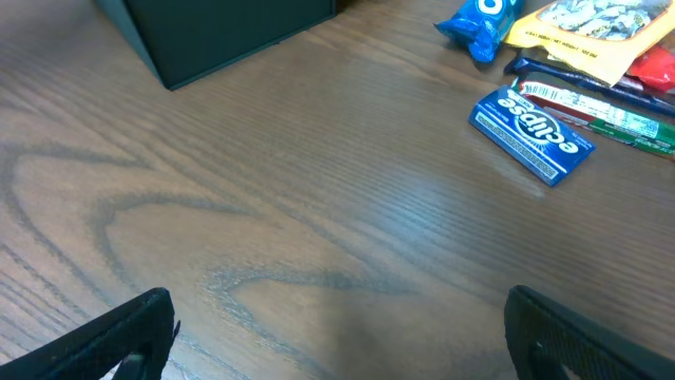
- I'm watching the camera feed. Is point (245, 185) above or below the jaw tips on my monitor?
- Above
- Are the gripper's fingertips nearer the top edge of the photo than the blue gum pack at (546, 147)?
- No
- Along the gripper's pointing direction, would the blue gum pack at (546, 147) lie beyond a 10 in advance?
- No
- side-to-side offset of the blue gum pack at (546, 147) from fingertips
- Right: 5.5 in
